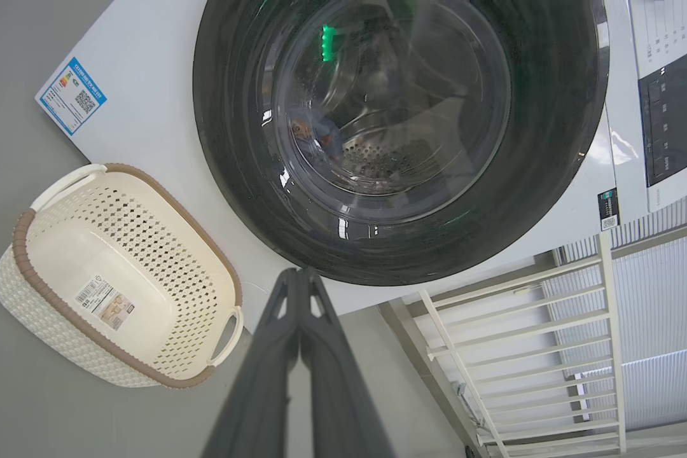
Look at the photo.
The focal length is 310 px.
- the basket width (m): 0.287
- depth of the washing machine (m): 0.448
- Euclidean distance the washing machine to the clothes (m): 0.231
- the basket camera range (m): 0.519
